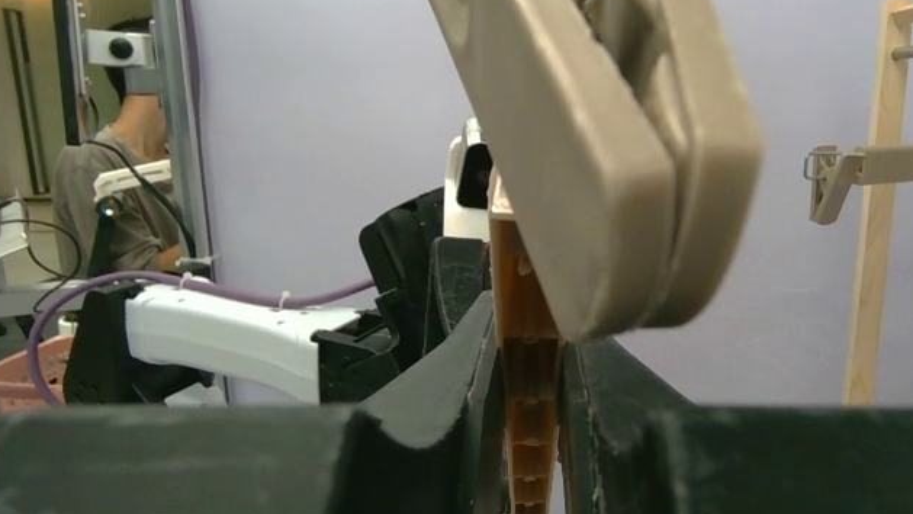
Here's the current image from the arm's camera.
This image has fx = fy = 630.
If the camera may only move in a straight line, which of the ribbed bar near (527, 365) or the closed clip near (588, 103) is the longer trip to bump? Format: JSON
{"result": "the ribbed bar"}

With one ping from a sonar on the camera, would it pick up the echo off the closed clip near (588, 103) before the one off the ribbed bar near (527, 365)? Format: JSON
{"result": "yes"}

